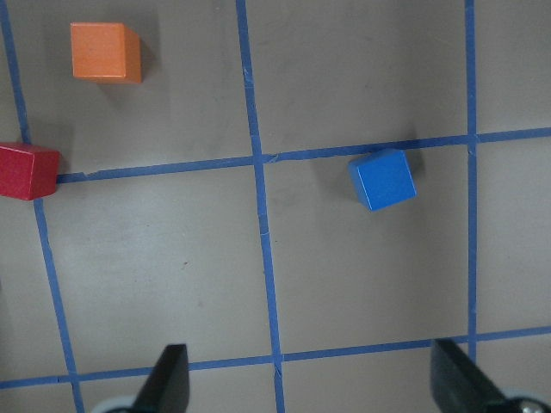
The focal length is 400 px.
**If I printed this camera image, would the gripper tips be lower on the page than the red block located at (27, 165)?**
Yes

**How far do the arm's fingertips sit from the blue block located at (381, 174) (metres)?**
Around 0.267 m

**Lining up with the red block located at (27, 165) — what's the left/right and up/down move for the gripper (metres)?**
Left by 0.253 m and up by 0.072 m

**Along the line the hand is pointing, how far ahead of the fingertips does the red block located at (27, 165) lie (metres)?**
Around 0.233 m

